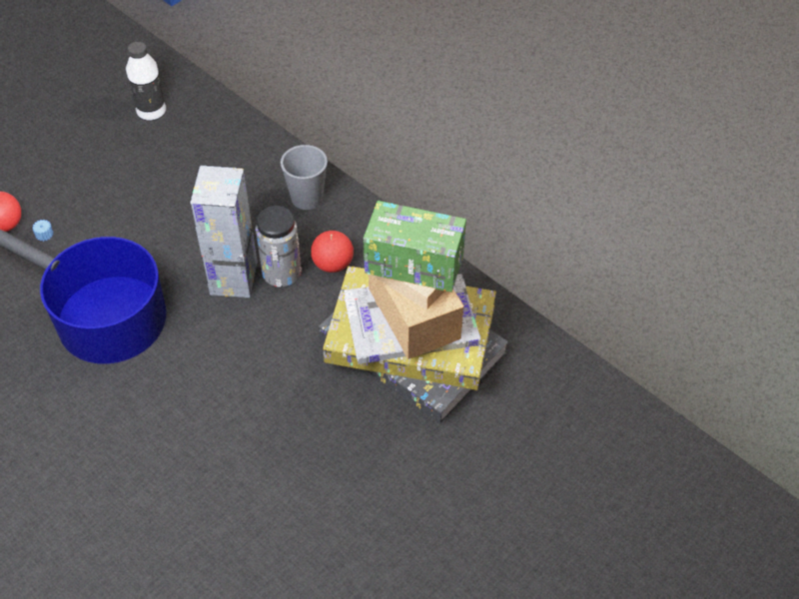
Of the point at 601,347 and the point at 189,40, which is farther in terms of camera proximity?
the point at 189,40

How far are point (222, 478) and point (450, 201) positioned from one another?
133.9 cm

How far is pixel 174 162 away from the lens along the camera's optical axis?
193.1 cm

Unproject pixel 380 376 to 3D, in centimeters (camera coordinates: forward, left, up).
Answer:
(165.7, 2.9, -11.4)

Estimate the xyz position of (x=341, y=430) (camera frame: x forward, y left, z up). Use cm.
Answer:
(161.5, 8.4, -18.8)

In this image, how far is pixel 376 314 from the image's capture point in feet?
5.371

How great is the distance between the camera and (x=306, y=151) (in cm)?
184.1

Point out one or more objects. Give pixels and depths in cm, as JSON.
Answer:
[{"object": "jar", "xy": [278, 246], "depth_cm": 168.5}]

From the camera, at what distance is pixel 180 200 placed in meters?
1.879

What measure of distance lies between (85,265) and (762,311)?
1.547 m

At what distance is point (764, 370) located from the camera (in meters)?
2.464

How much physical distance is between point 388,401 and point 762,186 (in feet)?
5.019

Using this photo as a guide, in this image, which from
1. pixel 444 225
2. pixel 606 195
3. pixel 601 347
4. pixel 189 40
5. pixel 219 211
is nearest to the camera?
pixel 444 225

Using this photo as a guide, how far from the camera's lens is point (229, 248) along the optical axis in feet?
5.454

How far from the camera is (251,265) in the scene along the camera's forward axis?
174.8 cm

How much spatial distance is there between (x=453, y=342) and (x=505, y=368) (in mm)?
115

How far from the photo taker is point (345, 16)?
3.173 meters

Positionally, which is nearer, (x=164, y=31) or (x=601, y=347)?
(x=601, y=347)
